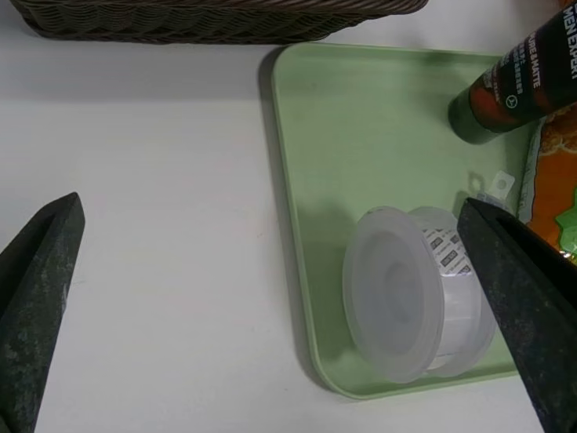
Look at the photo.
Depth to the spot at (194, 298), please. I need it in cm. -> 33.0
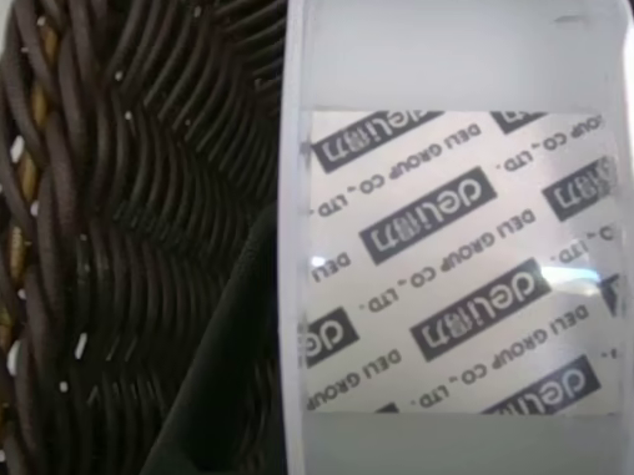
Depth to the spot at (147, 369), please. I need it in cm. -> 15.6
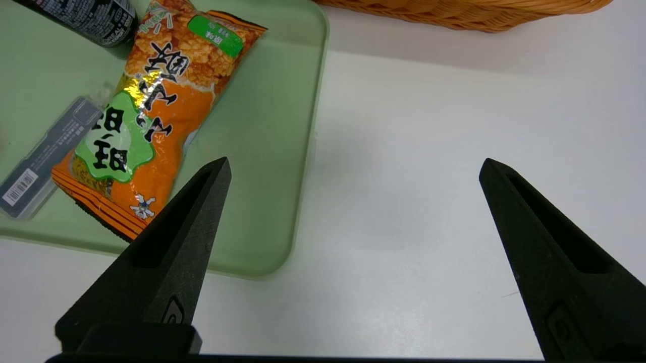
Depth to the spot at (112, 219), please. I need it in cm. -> 27.4
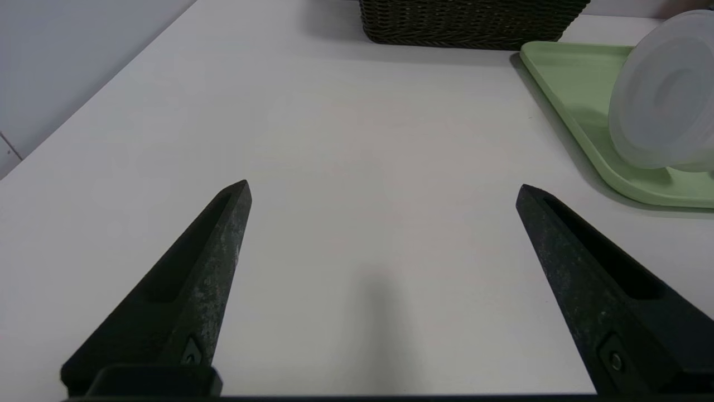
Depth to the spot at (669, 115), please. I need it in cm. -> 24.6
